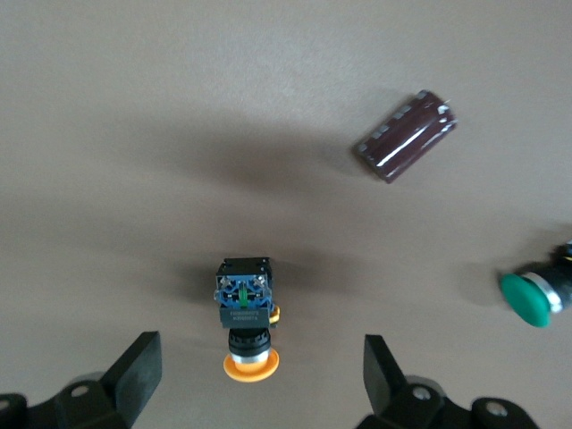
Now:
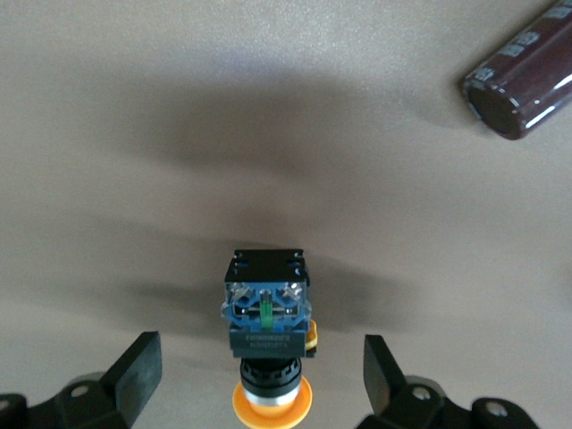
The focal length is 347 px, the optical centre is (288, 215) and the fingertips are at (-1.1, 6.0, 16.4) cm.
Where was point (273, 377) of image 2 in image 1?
[249, 342]
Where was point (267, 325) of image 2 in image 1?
[244, 304]
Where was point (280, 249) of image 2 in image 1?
[253, 257]
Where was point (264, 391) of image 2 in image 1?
[243, 352]
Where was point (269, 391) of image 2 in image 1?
[247, 351]
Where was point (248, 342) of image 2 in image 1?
[231, 317]
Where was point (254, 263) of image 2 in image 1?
[235, 265]
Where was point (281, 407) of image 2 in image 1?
[256, 364]
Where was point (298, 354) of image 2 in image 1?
[265, 325]
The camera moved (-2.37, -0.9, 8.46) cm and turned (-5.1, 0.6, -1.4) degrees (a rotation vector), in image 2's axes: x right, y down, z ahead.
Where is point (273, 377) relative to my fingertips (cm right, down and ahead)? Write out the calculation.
Match in image 1: (249, 342)
Lens distortion: small
Corrected for the turn = (249, 342) rotated by (5.1, -0.6, 1.4) degrees = (244, 307)
Disparity in y = 307 - 377 = -70 px
Pixels from centre = 307 - 215 = 92 px
Depth = (focal length × move down - pixels from centre × move ahead) / disparity = (347 × (-0.9) - 92 × 8.46) / (-70) = (-312.3 - 778.32) / (-70) = -1090.62 / (-70) = 15.6 cm
Right of the camera = (x - centre x) × depth / focal length = (273 - 288) × 15.6 / 347 = -0.7 cm
Down from the camera = (y - centre y) × depth / focal length = (377 - 215) × 15.6 / 347 = 7.3 cm
From the fingertips = (right, down, depth) - fingertips = (-0.7, 7.3, 15.6) - (-1.1, 6.0, 16.4) = (0.4, 1.3, -0.8) cm
Between the fingers? maybe
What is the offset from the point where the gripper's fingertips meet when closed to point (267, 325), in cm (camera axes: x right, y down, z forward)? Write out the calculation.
Match in image 1: (244, 304)
Lens distortion: small
Corrected for the turn = (244, 304) rotated by (5.1, -0.6, 1.4) degrees = (239, 271)
Disparity in y = 271 - 325 = -54 px
Pixels from centre = 271 - 215 = 56 px
Depth = (focal length × move down - pixels from centre × move ahead) / disparity = (347 × (-0.9) - 56 × 8.46) / (-54) = (-312.3 - 473.76) / (-54) = -786.06 / (-54) = 14.6 cm
Right of the camera = (x - centre x) × depth / focal length = (267 - 288) × 14.6 / 347 = -0.9 cm
Down from the camera = (y - centre y) × depth / focal length = (325 - 215) × 14.6 / 347 = 4.6 cm
From the fingertips = (right, down, depth) - fingertips = (-0.9, 4.6, 14.6) - (-1.1, 6.0, 16.4) = (0.2, -1.4, -1.8) cm
Between the fingers? maybe
